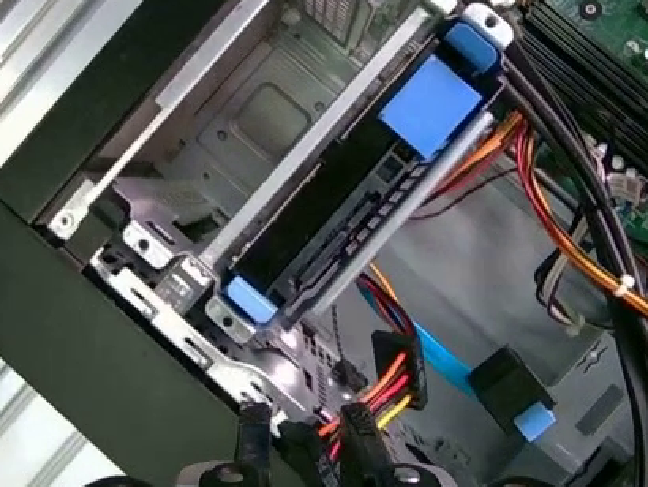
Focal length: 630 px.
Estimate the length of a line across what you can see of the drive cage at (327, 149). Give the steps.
True size ≈ 13.6 cm
Opposite edges: (167, 339), (455, 0)
Size in pixels = √((455 - 167)² + (339 - 0)²) = 445 px
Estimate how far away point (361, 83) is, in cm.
19.8
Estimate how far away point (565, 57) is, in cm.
32.6
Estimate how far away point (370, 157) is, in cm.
19.9
